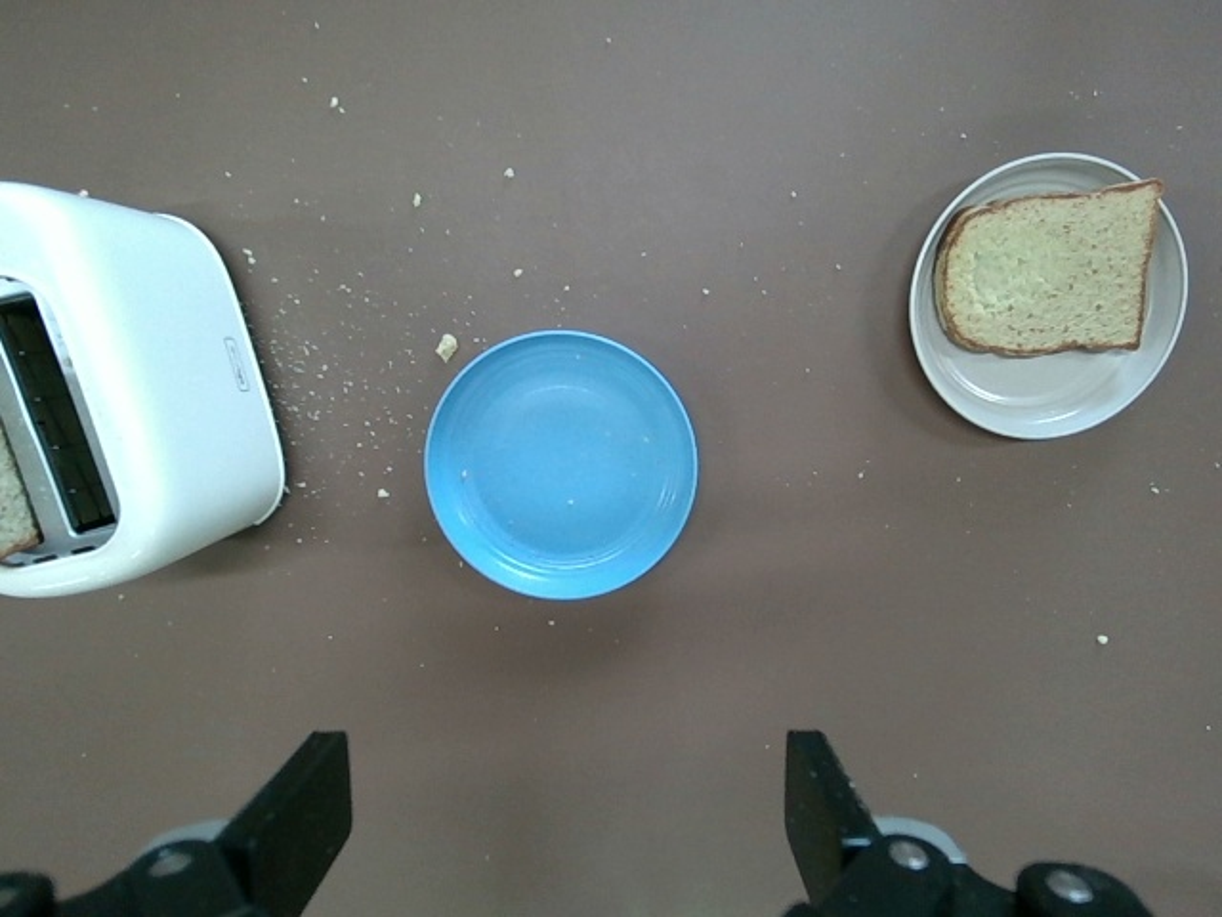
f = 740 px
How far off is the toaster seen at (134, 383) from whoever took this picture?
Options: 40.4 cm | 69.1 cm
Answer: 40.4 cm
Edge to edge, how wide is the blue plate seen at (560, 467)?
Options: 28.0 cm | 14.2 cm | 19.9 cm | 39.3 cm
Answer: 19.9 cm
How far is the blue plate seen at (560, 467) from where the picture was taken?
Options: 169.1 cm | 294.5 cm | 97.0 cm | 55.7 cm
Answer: 55.7 cm
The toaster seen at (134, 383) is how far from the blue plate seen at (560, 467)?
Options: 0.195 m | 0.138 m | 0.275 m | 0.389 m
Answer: 0.275 m
